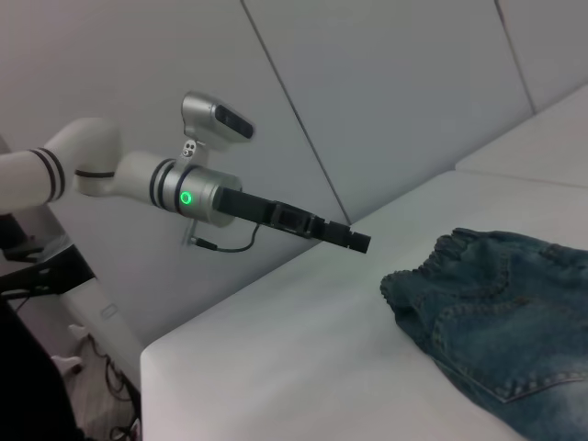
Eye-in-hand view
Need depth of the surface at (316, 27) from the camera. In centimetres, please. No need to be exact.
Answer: 86 centimetres.
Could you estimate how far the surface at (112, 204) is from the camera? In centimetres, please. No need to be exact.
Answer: 84 centimetres.
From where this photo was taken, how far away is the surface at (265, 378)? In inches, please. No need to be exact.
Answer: 24 inches.
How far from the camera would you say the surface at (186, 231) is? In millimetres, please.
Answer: 876 millimetres.
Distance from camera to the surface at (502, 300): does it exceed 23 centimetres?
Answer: Yes.
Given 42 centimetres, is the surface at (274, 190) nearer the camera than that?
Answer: No.
